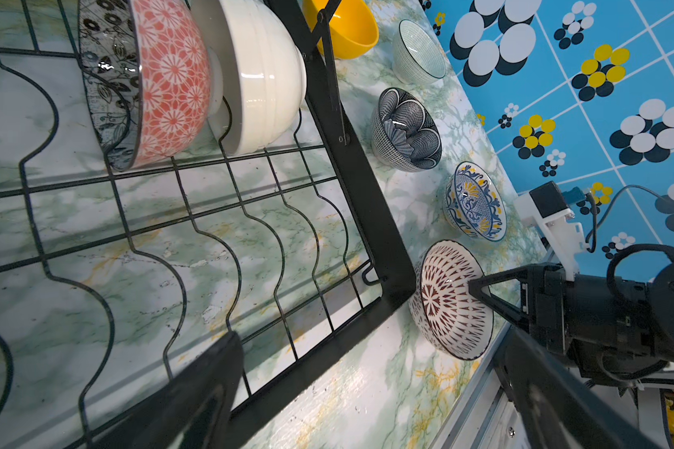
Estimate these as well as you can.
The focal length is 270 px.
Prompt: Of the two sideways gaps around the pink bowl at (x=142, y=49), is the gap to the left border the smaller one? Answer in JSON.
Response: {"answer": "yes"}

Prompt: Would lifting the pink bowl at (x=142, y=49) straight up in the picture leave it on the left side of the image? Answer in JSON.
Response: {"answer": "yes"}

